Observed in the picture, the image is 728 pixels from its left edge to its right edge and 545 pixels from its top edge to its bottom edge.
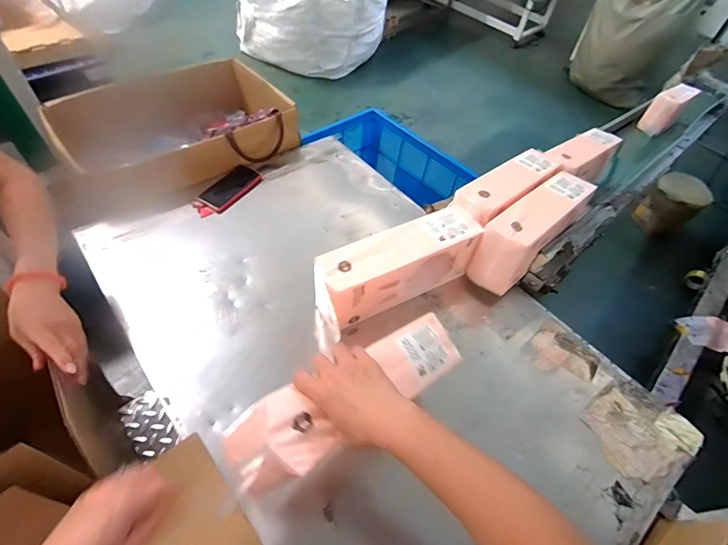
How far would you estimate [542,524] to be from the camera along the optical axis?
1.105 ft

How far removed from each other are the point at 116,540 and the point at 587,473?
2.171ft

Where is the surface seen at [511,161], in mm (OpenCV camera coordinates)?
(354, -267, 930)

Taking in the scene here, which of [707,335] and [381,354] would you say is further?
[707,335]

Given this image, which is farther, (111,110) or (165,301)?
(111,110)

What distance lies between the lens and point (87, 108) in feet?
3.476

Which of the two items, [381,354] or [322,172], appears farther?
[322,172]

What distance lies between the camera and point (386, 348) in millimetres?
544

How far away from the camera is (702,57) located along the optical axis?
1.865 meters

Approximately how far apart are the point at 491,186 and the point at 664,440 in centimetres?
56.3

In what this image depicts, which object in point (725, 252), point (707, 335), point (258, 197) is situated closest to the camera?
point (258, 197)

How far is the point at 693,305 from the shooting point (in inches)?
66.76

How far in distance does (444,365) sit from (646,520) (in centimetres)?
39.9

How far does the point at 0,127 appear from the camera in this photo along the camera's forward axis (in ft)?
4.386

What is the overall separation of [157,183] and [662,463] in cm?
115.1

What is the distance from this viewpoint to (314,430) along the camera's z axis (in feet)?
1.434

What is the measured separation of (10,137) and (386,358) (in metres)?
1.639

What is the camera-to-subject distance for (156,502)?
40.4cm

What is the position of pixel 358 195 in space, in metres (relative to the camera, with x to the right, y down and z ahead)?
(-0.015, -0.199, 1.003)

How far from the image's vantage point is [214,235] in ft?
2.897

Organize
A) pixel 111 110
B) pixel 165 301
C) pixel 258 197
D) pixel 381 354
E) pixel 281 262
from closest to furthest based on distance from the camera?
pixel 381 354 < pixel 165 301 < pixel 281 262 < pixel 258 197 < pixel 111 110

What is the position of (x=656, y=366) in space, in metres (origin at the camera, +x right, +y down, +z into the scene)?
(1.155, 0.369, 1.532)

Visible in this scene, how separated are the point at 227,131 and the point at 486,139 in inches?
71.90
